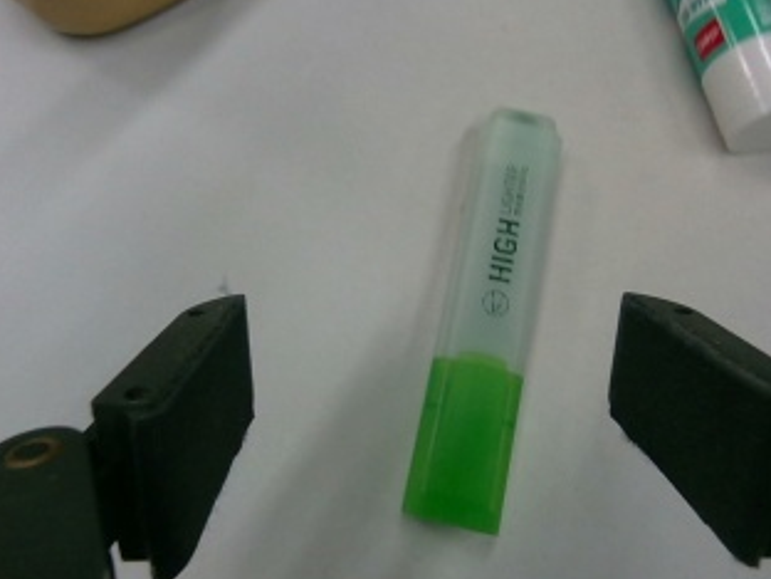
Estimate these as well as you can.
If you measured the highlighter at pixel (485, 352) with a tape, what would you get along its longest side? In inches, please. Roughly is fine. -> 5 inches
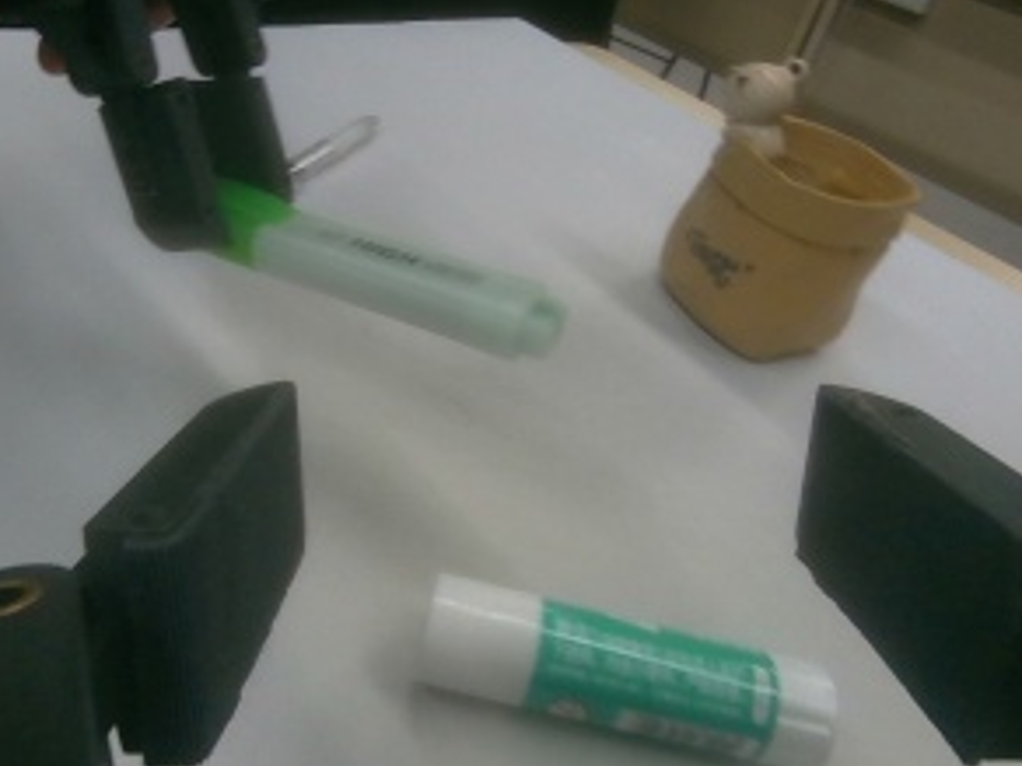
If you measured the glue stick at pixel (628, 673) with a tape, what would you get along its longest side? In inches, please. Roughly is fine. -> 4 inches
